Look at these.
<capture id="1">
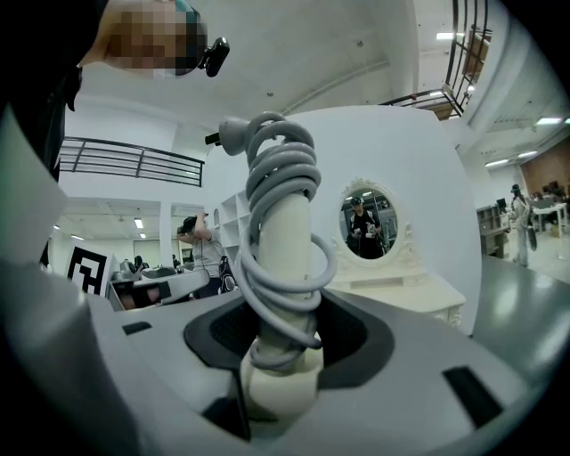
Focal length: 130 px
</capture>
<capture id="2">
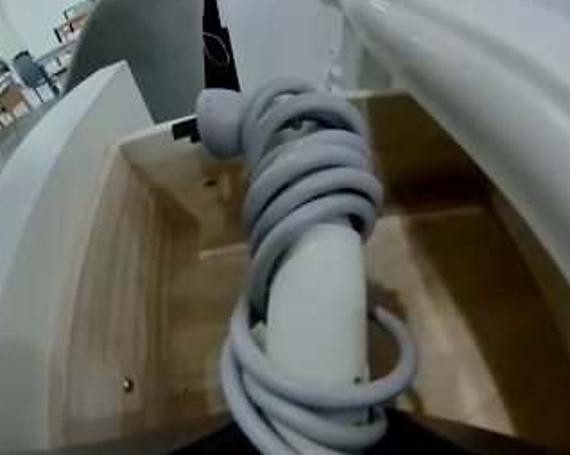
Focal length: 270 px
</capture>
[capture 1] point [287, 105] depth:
13 feet.
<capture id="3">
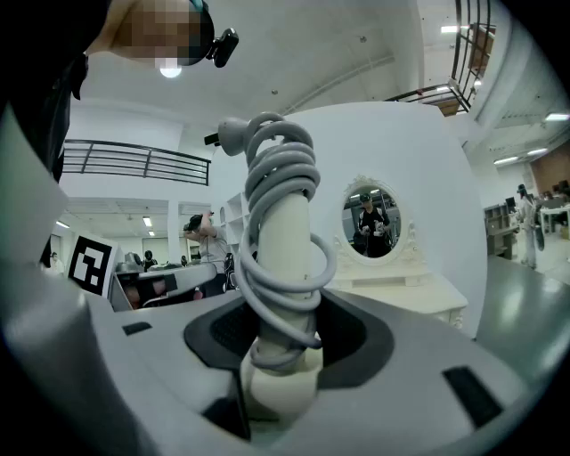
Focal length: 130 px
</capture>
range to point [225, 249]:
5 feet.
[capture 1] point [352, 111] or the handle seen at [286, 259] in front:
The handle seen at [286, 259].
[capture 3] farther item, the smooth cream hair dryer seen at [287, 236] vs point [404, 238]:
Point [404, 238].
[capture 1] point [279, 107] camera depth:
13 feet.
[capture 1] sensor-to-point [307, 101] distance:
13 feet.
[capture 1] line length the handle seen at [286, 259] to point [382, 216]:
4 feet.
